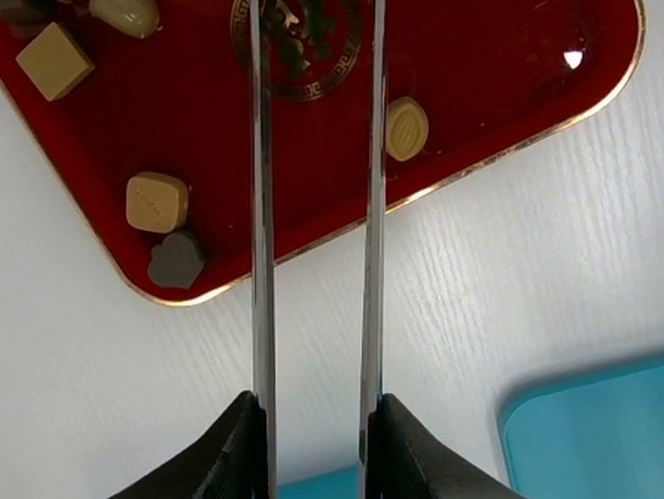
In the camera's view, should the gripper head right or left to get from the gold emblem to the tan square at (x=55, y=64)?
Left.
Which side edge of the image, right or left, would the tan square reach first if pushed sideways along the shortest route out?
Left.
